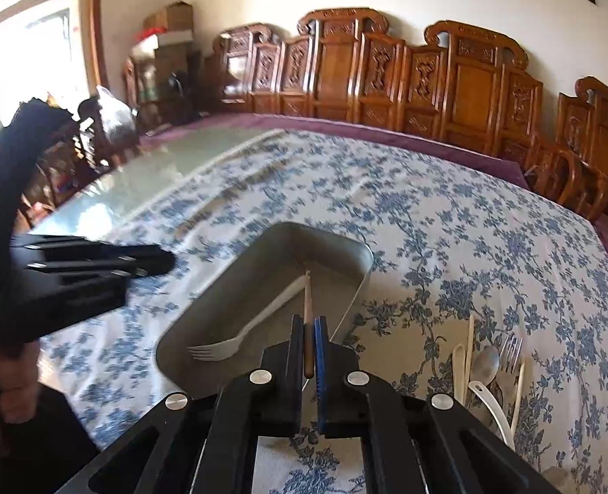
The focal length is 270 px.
Say the depth of the surface at <313, 63>. (in cm) Just the number.
124.0
At which pixel can you see the white plastic fork, and how far away, in cm?
<231, 346>, 22.7cm
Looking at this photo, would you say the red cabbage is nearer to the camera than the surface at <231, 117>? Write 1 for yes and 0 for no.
Not in this picture.
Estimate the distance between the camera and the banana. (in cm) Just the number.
Banana not visible.
